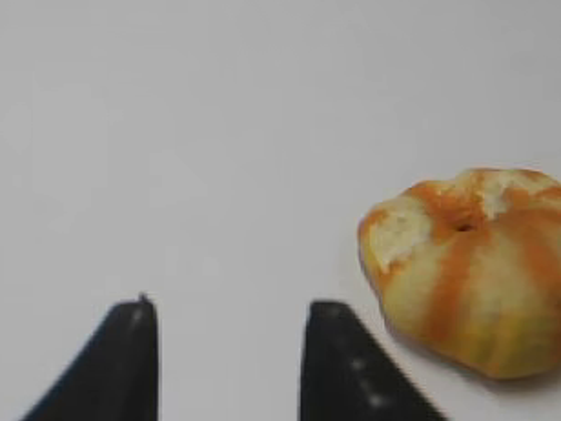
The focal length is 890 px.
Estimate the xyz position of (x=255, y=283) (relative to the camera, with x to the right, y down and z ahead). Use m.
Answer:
(-0.011, 0.031, 0.382)

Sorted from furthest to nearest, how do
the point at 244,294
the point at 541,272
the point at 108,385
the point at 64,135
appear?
the point at 64,135, the point at 244,294, the point at 541,272, the point at 108,385

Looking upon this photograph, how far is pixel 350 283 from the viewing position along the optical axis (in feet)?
1.256

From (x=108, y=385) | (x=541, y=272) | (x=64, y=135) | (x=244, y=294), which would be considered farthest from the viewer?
(x=64, y=135)

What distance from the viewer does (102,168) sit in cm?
42.0

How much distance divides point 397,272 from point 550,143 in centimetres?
13.2

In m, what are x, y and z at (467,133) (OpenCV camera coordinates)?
(0.089, -0.037, 0.438)

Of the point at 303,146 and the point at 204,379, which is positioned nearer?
the point at 204,379

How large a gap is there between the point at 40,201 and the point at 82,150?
1.38 inches

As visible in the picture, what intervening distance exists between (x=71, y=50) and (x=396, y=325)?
0.234 metres

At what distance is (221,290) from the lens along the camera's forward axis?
38.0 centimetres

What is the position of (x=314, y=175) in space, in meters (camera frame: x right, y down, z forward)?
(0.016, -0.016, 0.419)

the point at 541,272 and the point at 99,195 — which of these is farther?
the point at 99,195

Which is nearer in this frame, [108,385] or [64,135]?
[108,385]

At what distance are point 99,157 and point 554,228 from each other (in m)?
0.206

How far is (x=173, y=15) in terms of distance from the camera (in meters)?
0.491

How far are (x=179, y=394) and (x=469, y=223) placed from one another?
133mm

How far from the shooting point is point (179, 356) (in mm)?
361

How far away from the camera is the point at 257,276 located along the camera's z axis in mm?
384

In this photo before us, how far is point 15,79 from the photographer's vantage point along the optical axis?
0.457 meters

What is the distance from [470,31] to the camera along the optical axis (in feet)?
1.592

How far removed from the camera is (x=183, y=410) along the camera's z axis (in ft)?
1.141

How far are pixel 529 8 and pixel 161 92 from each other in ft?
0.688
